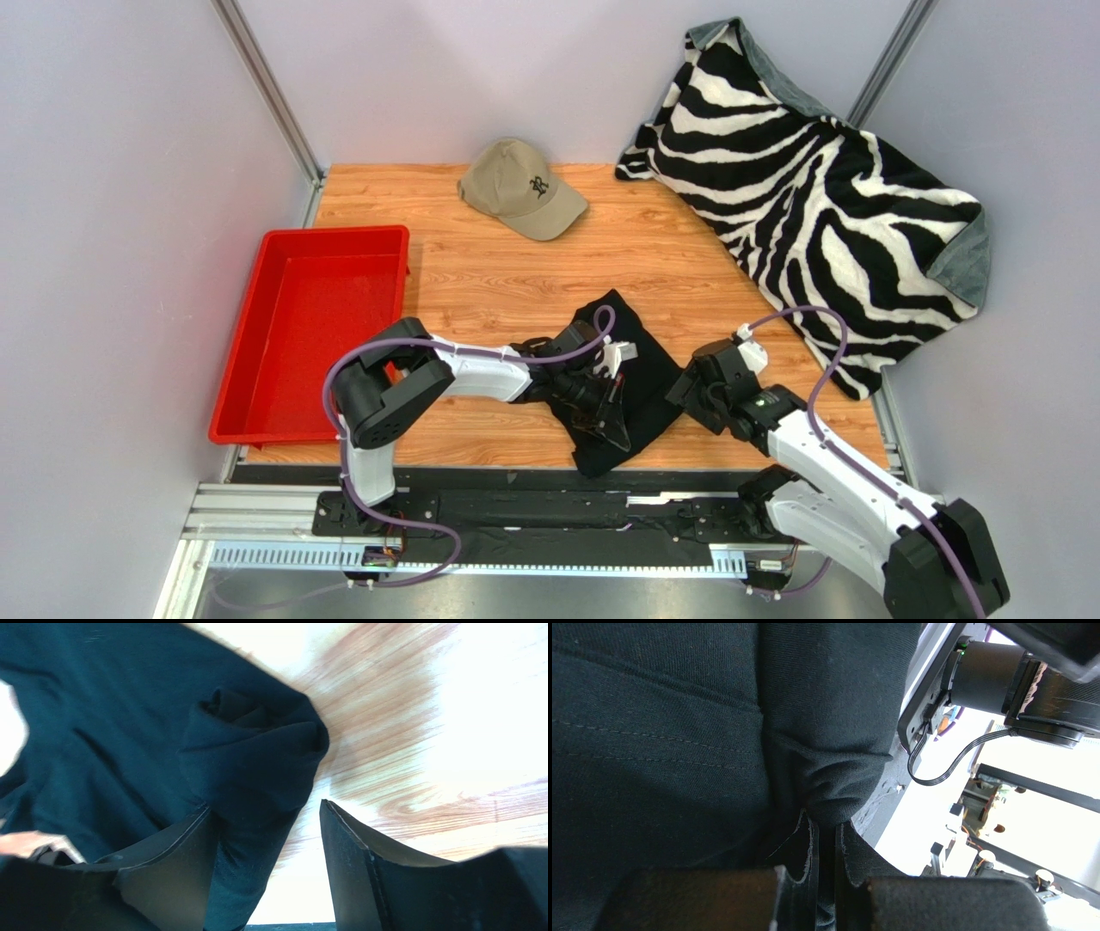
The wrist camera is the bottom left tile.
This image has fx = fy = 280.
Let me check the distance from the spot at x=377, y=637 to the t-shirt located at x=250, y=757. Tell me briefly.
Just about 78 mm.
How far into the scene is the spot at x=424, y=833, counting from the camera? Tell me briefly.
Roughly 146 mm from the viewpoint.
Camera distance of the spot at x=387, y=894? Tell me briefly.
About 62 mm from the camera.
